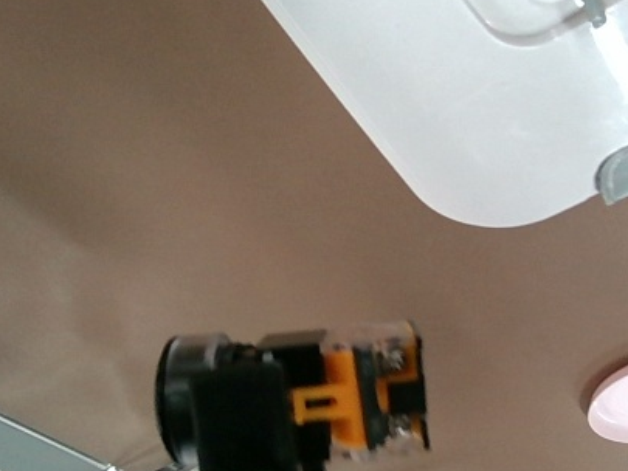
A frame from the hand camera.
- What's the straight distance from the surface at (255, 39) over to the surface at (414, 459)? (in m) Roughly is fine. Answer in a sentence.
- The segment joining the surface at (255, 39) and the surface at (414, 459) has a length of 0.61 m.
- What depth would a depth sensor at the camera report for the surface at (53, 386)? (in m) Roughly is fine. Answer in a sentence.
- The z-distance from the camera to the surface at (53, 386) is 0.72 m.
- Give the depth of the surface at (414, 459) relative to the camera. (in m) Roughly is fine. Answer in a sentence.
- The distance between the lens and the surface at (414, 459) is 0.80 m.
